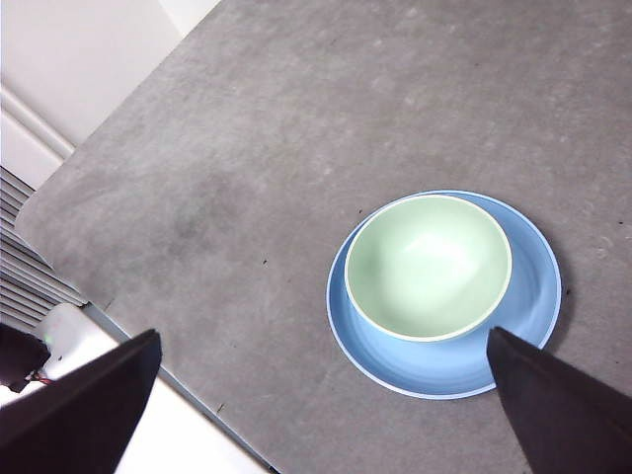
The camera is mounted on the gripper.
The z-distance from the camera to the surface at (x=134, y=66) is 140.4 cm.
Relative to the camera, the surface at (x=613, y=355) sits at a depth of 34.0 cm.
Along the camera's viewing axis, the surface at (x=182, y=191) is 61.4 cm out.
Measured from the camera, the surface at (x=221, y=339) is 46.7 cm away.
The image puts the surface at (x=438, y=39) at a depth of 59.5 cm.
